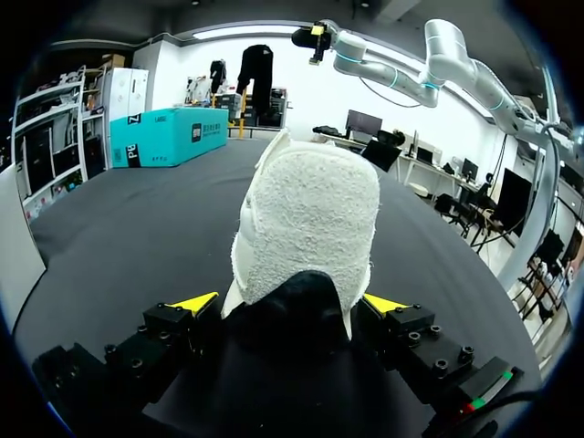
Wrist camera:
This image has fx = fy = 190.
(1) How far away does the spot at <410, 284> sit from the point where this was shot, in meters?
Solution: 0.171
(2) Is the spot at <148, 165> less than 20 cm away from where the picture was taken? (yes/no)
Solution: no
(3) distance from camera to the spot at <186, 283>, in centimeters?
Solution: 14.1
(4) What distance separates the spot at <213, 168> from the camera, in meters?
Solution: 0.423
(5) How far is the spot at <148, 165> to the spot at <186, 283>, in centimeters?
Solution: 45.5
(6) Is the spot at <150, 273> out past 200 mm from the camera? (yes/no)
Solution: no
